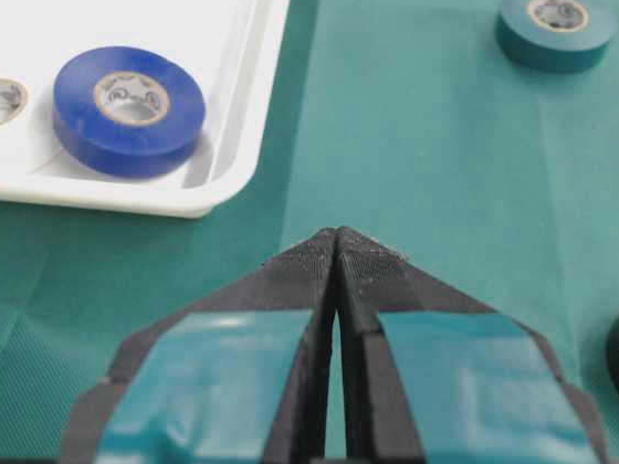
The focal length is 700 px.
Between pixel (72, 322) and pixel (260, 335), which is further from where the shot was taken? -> pixel (72, 322)
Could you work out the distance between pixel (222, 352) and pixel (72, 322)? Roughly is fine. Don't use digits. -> twenty-four centimetres
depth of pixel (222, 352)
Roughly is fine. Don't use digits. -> nine centimetres
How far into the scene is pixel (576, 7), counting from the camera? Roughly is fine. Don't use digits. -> forty-five centimetres
